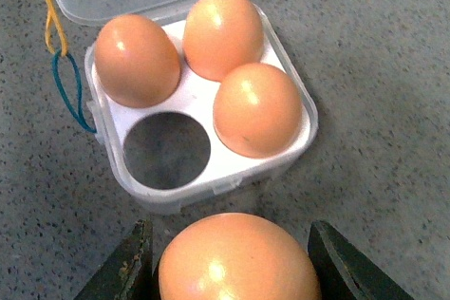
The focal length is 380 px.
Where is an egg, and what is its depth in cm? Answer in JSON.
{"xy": [138, 67], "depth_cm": 17.6}
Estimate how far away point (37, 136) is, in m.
0.221
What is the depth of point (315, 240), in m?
0.093
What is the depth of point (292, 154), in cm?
17.7
